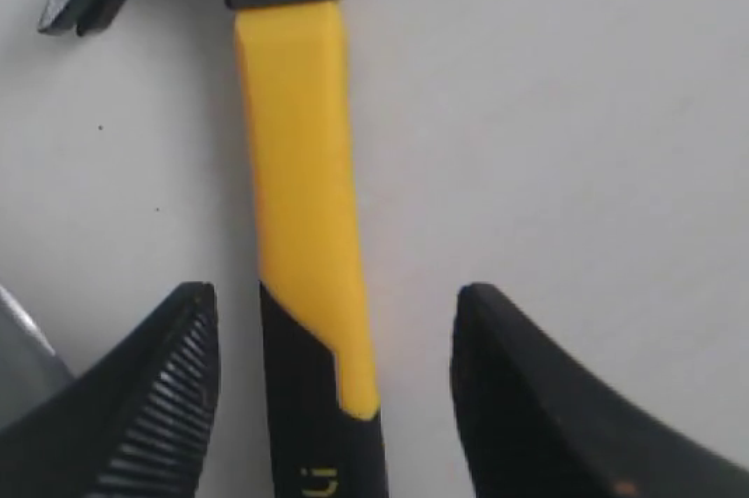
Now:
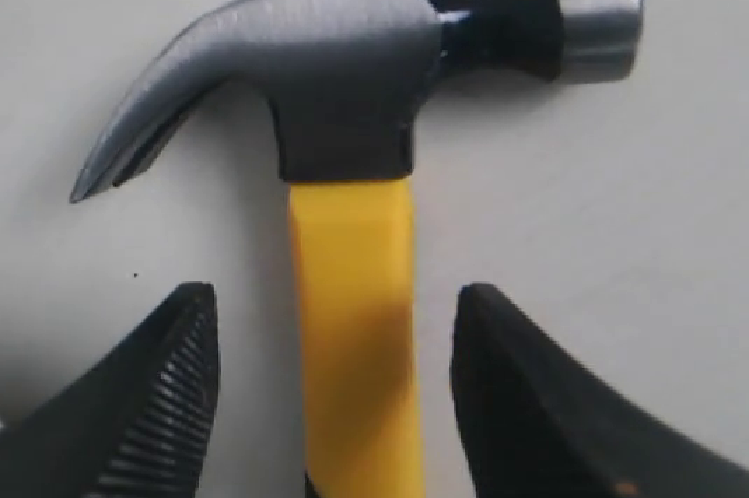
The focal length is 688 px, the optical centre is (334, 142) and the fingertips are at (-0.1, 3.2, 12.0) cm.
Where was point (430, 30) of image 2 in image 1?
out of view
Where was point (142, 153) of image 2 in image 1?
out of view
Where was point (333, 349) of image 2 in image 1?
[281, 158]
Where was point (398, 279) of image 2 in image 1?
[333, 91]
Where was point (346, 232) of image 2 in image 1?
[286, 50]
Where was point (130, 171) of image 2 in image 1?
[94, 16]
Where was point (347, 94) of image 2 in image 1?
out of view
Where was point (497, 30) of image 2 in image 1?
out of view
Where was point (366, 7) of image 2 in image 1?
out of view
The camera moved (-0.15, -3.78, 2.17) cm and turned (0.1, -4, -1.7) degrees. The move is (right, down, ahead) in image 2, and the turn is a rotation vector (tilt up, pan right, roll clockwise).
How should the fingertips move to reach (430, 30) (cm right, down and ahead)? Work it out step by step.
Same point in image 1: out of view, so can't triangulate
Depth by eye ≈ 11.9 cm
Right of the camera = (x - centre x) × depth / focal length = (430 - 334) × 11.9 / 688 = 1.7 cm
Down from the camera = (y - centre y) × depth / focal length = (30 - 142) × 11.9 / 688 = -1.9 cm
From the fingertips = (right, down, depth) - fingertips = (1.7, -1.9, 11.9) - (-0.1, 3.2, 12.0) = (1.8, -5.1, -0.1) cm
Is that point where the fingertips would close? no
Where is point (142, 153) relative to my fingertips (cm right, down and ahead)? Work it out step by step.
Same point in image 1: out of view, so can't triangulate
Depth by eye ≈ 14.8 cm
Right of the camera = (x - centre x) × depth / focal length = (142 - 334) × 14.8 / 688 = -4.1 cm
Down from the camera = (y - centre y) × depth / focal length = (153 - 142) × 14.8 / 688 = 0.2 cm
From the fingertips = (right, down, depth) - fingertips = (-4.1, 0.2, 14.8) - (-0.1, 3.2, 12.0) = (-4.0, -3.0, 2.8) cm
Is that point where the fingertips would close? no
